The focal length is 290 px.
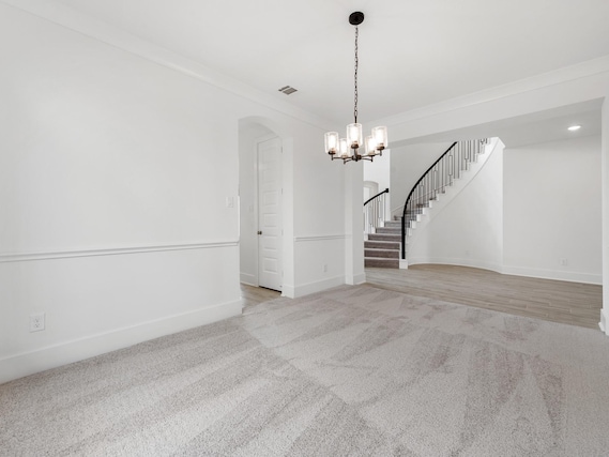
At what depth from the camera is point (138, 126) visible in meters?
2.64

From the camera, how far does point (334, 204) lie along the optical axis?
16.4 ft

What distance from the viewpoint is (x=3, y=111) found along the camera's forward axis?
2002 mm

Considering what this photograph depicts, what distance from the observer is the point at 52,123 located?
7.21 ft

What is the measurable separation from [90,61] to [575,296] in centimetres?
662

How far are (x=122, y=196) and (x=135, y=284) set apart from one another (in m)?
0.81

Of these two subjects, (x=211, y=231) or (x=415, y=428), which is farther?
(x=211, y=231)

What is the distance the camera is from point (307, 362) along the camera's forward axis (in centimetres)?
231

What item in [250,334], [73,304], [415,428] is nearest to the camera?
[415,428]

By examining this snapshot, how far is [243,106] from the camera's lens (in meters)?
3.49

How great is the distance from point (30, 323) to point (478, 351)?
360 cm

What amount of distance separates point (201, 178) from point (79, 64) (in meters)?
1.32

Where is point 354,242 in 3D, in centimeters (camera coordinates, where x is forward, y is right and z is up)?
(519, 90, -25)

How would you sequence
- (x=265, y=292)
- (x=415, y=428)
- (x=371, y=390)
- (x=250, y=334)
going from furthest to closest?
(x=265, y=292) → (x=250, y=334) → (x=371, y=390) → (x=415, y=428)

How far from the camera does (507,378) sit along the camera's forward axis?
6.87 feet

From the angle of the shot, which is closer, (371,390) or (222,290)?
(371,390)

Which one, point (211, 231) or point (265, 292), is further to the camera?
point (265, 292)

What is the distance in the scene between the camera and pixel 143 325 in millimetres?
2697

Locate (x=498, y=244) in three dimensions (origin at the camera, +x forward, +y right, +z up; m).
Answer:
(6.50, 4.34, -0.36)

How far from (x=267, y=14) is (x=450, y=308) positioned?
3793 mm

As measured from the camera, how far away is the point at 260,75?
3.25 metres

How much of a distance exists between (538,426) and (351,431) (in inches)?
41.3

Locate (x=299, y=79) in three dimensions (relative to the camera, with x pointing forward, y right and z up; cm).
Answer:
(336, -7, 173)
